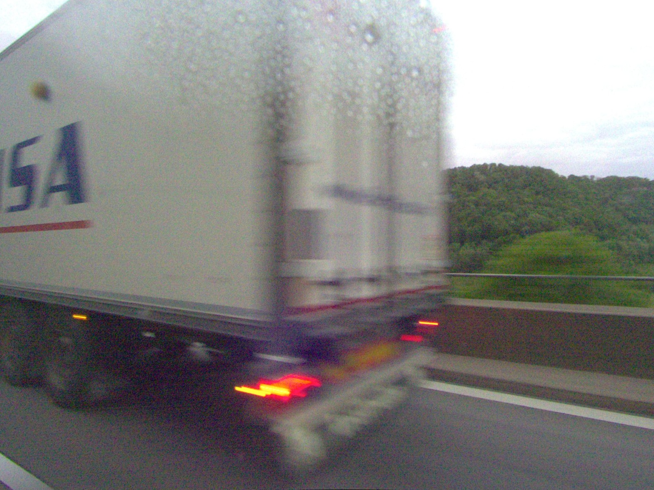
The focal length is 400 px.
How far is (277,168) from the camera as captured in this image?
240cm

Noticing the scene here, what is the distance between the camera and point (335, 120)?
2148mm

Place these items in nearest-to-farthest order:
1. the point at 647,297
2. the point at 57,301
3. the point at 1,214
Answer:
1. the point at 57,301
2. the point at 1,214
3. the point at 647,297

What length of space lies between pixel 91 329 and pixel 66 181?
1411mm

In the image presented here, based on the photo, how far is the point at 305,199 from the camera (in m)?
2.28

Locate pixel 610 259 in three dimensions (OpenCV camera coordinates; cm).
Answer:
(1245, 60, 1702)

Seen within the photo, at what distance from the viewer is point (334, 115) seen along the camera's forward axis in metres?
2.17

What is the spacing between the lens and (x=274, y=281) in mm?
2399

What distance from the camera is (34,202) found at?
4462 mm

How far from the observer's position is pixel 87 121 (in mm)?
3783

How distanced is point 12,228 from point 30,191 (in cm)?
68

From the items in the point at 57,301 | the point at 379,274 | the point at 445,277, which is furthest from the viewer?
the point at 57,301

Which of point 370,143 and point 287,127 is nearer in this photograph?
point 370,143

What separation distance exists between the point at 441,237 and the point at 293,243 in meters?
1.10

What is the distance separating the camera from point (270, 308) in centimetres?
234

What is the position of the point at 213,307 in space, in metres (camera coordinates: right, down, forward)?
(-0.74, 0.39, 2.66)

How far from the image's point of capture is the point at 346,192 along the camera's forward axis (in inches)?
83.9

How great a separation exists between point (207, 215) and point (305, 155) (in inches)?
35.4

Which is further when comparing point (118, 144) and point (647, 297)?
point (647, 297)

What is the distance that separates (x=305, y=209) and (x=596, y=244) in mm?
20170

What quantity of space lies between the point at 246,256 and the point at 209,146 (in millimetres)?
790

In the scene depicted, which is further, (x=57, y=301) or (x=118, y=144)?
(x=57, y=301)

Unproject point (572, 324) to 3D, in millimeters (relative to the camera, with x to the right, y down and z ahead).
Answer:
(2975, 928, 4709)
